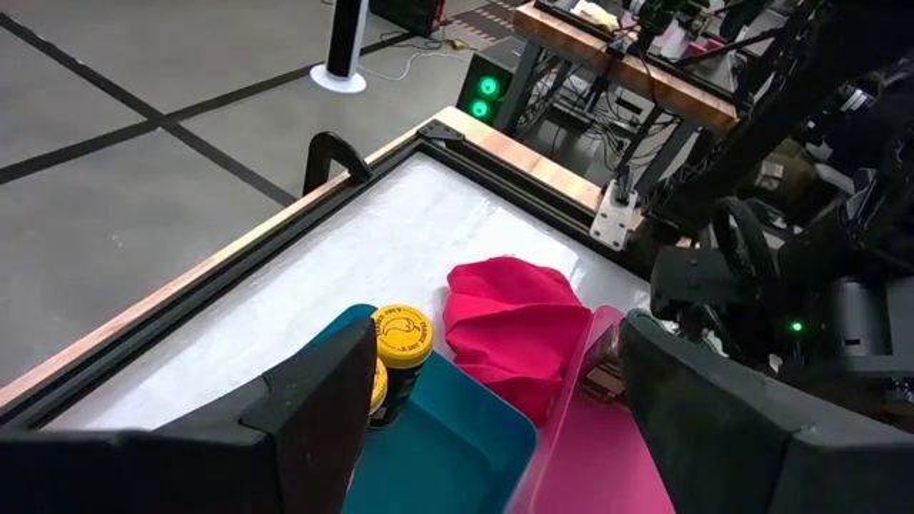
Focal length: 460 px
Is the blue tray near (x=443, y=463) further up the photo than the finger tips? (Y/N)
N
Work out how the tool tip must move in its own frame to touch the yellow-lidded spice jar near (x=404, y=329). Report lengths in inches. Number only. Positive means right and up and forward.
[-2.0, -4.1, 7.8]
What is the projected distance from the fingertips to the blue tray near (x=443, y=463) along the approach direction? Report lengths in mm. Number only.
209
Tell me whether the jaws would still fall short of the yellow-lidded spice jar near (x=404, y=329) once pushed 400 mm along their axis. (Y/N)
N
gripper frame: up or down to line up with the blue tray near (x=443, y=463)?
down
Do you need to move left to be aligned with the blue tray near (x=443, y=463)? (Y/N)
Y
